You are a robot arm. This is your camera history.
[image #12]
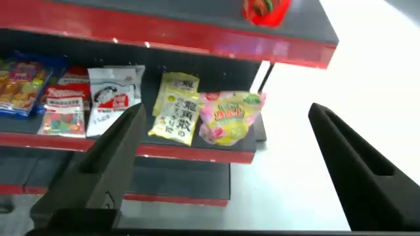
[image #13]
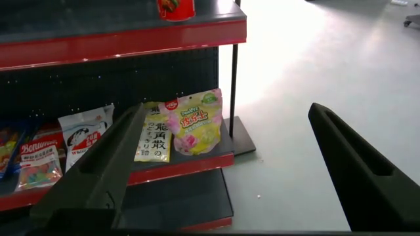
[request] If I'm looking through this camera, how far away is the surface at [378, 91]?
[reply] 1.75 m
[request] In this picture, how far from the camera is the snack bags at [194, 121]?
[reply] 0.61 m
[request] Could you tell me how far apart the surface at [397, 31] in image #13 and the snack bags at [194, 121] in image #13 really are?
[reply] 2.92 m
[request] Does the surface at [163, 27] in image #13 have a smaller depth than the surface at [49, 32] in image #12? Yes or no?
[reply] no
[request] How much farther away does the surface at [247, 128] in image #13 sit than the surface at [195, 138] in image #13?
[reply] 0.84 m
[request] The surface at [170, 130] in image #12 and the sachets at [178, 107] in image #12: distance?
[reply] 0.09 m
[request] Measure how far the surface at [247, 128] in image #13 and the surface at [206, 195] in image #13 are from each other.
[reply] 0.62 m
